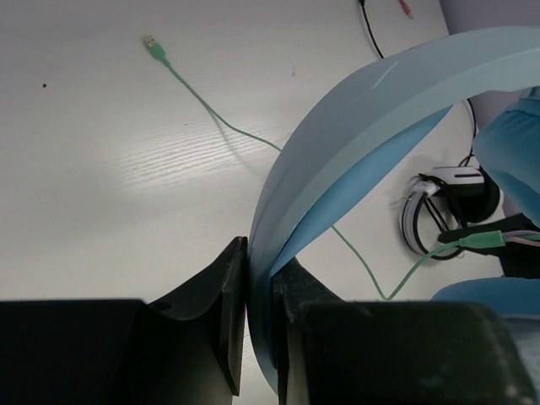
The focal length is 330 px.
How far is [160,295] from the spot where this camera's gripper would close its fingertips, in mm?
305

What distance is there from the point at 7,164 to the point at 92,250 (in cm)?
12.6

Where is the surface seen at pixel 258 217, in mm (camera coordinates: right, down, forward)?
(-5, 3, 111)

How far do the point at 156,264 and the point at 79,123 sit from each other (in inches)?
7.54

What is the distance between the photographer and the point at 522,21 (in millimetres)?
645

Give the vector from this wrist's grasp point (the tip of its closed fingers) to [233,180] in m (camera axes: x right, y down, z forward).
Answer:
(-0.050, -0.055, 0.319)

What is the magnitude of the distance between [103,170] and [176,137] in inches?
3.95

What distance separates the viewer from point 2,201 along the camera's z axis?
34.8cm

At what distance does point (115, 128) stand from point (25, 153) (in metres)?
0.10

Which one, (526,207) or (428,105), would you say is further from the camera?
(526,207)

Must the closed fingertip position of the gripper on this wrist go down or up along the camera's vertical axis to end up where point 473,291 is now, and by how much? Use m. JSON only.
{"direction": "down", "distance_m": 0.033}

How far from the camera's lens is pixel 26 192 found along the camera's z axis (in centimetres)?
35.8

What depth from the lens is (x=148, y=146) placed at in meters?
0.42

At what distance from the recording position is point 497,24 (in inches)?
26.75

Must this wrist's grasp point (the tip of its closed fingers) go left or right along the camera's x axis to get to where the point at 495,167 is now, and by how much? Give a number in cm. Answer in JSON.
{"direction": "right", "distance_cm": 9.8}

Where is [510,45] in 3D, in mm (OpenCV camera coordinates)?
(60, -41, 82)

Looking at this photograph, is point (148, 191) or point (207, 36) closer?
point (148, 191)

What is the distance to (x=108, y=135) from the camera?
0.40m

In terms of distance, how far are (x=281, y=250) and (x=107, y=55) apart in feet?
1.40

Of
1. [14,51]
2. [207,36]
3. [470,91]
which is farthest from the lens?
[207,36]

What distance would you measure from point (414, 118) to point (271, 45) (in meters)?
0.50

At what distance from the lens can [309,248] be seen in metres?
0.51

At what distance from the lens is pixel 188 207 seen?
436 millimetres

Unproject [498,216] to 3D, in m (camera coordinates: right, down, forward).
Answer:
(0.510, 0.021, 0.739)

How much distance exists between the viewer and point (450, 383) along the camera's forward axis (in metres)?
0.03

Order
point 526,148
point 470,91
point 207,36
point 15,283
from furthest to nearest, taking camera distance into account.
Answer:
point 207,36
point 15,283
point 526,148
point 470,91

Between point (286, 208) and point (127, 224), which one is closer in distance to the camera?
point (286, 208)
